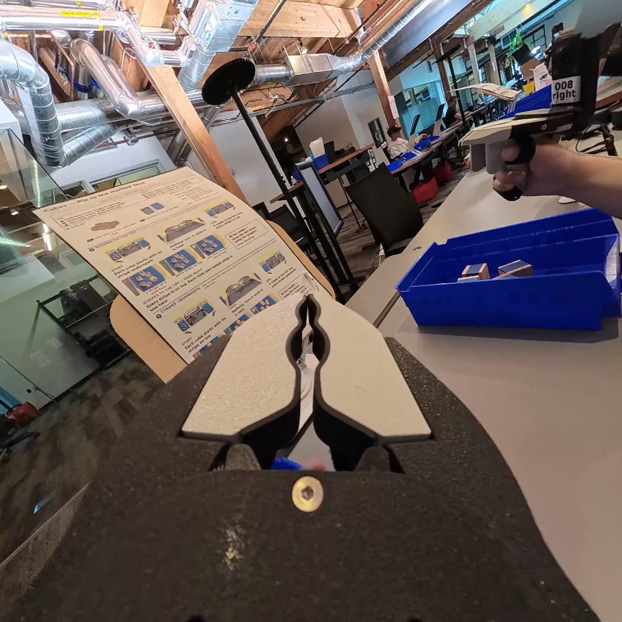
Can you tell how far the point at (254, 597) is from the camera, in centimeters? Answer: Looks like 3.8 cm.
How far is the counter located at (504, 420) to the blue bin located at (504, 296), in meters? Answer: They're about 0.188 m apart.
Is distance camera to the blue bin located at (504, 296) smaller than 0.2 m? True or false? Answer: False.
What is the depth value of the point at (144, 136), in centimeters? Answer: Maybe 349.1 cm.
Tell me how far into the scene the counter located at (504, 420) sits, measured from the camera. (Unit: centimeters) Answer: I'd say 31.9 cm.
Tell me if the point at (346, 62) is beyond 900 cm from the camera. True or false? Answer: False.
